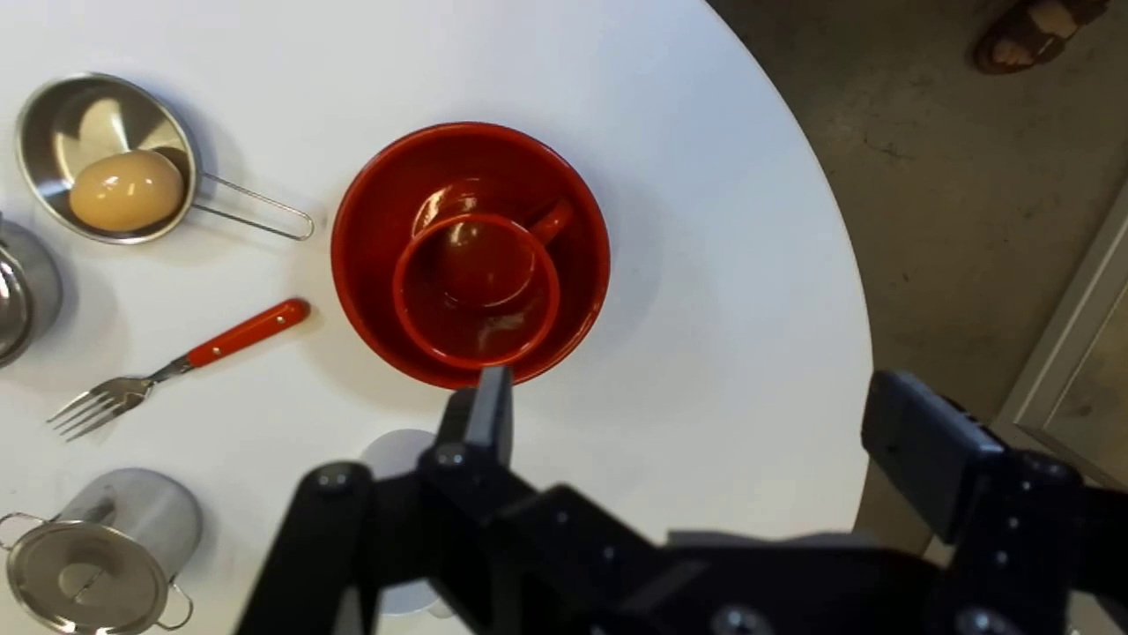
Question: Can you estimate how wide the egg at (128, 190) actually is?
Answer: 42 millimetres

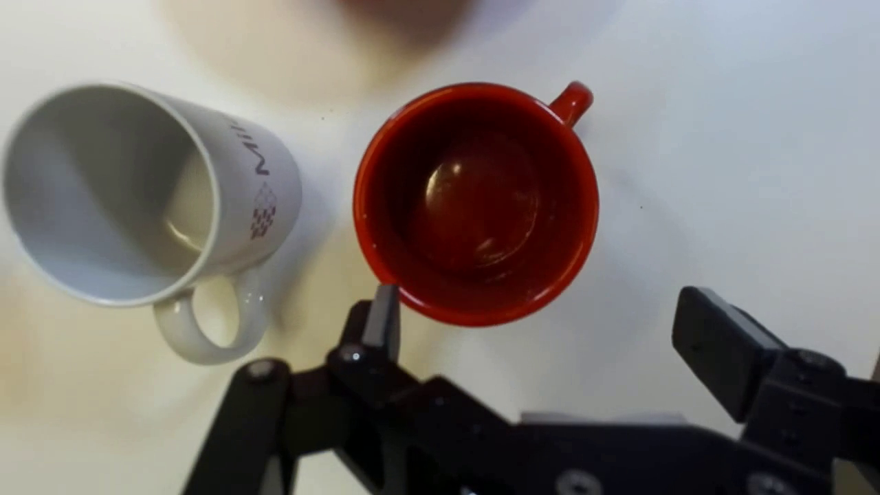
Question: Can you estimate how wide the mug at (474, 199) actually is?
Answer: 94 millimetres

